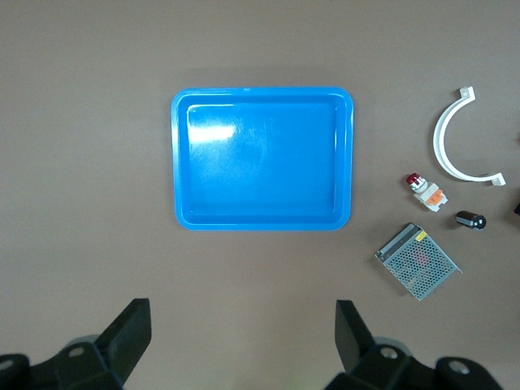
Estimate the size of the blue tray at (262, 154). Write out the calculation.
Real size ~ 33.4 cm
Opposite edges: (173, 158), (351, 158)
Apparent size = 351 - 173 = 178 px
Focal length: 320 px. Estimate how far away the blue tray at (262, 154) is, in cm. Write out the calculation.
Distance = focal length * real size / apparent size = 320 * 33.4 / 178 = 60.0 cm
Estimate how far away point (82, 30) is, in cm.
58.6
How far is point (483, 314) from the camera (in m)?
0.66
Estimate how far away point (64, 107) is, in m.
0.61
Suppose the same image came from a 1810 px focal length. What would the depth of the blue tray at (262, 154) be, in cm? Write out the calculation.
Distance = focal length * real size / apparent size = 1810 * 33.4 / 178 = 339.6 cm
